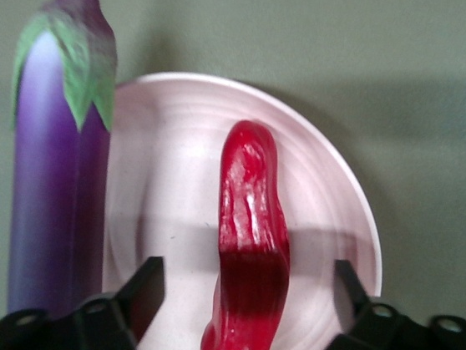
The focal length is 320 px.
Prompt: Where does the plate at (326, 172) sit relative to the end effector, in its frame, along all three axes?
(a) right 4 cm, then up 6 cm, then forward 0 cm
(b) right 4 cm, then down 6 cm, then forward 0 cm
(c) left 4 cm, then down 6 cm, then forward 0 cm
(d) left 4 cm, then up 6 cm, then forward 0 cm
Response: (a)

Prompt: Must the jaws be moved left so they line up with the purple eggplant?
(a) No
(b) Yes
Response: (b)

Prompt: What three-part shift, in the hand's frame, reaches the red chili pepper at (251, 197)?
(a) right 0 cm, then up 5 cm, then back 1 cm
(b) right 0 cm, then down 5 cm, then back 1 cm
Response: (a)

Prompt: How far is the purple eggplant from the tool's pointing line, up or down, in the wrist camera image?
(a) down 6 cm
(b) up 6 cm
Response: (b)

